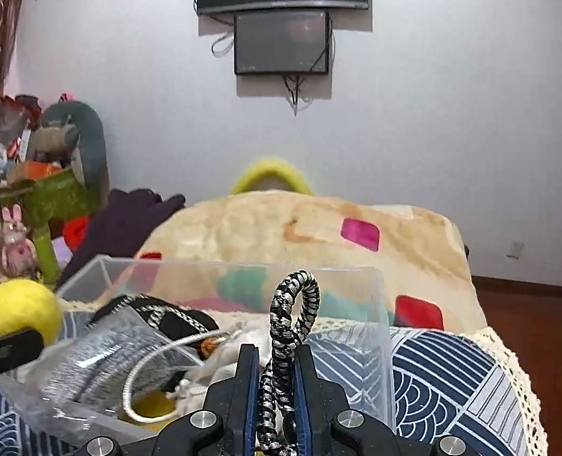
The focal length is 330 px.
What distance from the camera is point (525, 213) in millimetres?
1348

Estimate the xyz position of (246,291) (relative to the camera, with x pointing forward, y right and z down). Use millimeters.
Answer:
(264, -28, 51)

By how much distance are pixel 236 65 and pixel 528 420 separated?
1.44 meters

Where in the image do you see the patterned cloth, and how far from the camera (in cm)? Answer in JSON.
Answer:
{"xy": [451, 370], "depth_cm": 20.4}

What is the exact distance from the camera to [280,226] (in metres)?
0.69

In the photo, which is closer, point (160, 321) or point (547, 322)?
point (160, 321)

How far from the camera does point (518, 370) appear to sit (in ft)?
0.69

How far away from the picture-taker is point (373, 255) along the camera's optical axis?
2.079 ft

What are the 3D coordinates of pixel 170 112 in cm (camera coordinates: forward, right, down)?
(147.8, -52.3, -57.2)

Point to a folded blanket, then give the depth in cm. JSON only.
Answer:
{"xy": [307, 237], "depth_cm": 66.1}

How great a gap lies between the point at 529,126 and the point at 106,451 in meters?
1.75

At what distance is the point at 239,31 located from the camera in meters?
1.23

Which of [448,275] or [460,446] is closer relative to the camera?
[460,446]

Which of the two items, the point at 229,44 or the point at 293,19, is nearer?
the point at 293,19

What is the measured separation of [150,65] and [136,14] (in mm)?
316

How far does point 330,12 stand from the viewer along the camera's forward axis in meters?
1.20

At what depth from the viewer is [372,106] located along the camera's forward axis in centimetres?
133.1

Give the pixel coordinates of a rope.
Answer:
(129, 385)

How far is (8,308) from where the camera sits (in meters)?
0.13

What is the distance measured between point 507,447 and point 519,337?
1.47m

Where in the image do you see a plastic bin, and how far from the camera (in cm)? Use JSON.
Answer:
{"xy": [380, 327], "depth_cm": 18.4}
